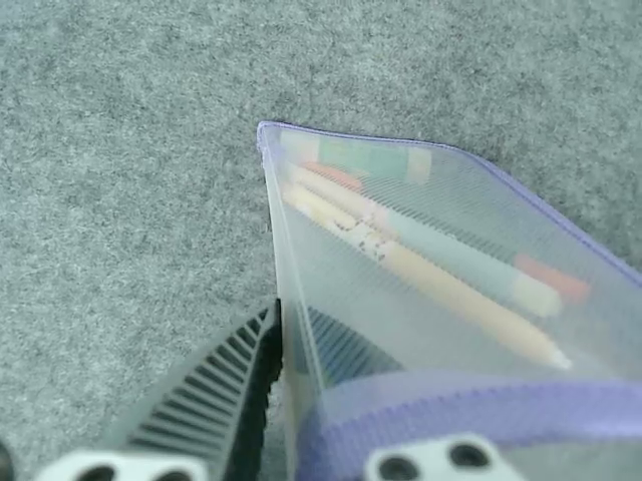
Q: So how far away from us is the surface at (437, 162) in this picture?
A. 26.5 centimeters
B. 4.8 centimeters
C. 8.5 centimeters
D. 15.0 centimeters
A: A
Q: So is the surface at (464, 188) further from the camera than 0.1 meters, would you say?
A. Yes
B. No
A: A
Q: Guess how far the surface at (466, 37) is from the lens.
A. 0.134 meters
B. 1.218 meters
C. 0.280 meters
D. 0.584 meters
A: C
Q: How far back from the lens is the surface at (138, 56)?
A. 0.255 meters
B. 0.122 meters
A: A
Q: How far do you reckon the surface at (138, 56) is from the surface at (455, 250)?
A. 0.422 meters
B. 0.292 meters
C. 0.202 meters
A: C
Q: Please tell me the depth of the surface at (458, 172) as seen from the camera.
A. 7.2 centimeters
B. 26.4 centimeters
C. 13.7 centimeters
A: B
